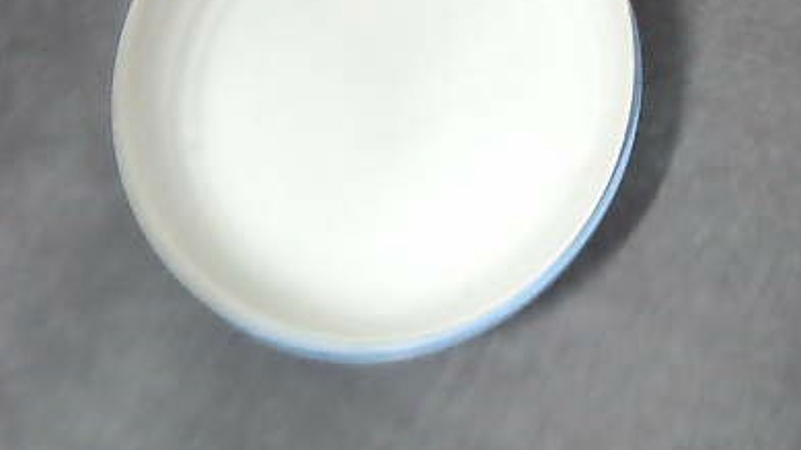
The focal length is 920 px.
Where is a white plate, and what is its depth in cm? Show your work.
Location: (376, 64)
Edges: (113, 99), (637, 99)
Size in the image = 637 - 113 = 524 px
Real size ≈ 20.6 cm
Depth = focal length × real size / size in the image = 920 × 20.6 / 524 = 36.2 cm
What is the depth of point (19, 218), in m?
0.414
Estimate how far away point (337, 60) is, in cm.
37.5
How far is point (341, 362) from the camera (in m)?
0.366
